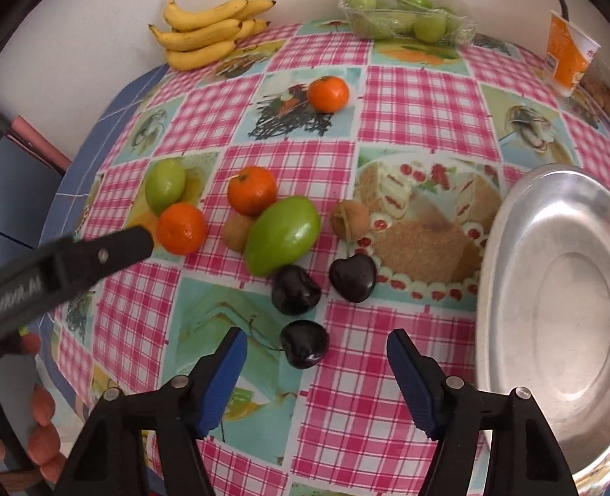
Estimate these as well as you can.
**So how far away from us is the dark cherry at pixel (303, 344) in this picture (inches)? Format: JSON**
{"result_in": 5}

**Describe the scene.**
A table with a patterned cloth holds a scattering of fruit, including orange, green and dark cherry-like pieces. Bananas and a clear container of green fruit sit at the far side, and a shiny metal tray is on the right. Black gripper jaws reach in from the bottom.

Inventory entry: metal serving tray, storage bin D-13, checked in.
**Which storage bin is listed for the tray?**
The tray is listed under storage bin D-13.

**Depth of the large green fruit at pixel (282, 233) from the viewer (inches)? Format: JSON**
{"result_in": 6}

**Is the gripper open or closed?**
The gripper is open, with a gap between its two fingers.

**Between pixel (299, 274) and pixel (460, 87), which is further from where the shot was taken? Format: JSON**
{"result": "pixel (460, 87)"}

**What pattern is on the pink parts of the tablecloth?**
The pink parts have a pink and white checked pattern.

**distance from camera to the lone mandarin at pixel (328, 93) (inches)? Format: JSON**
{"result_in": 7}

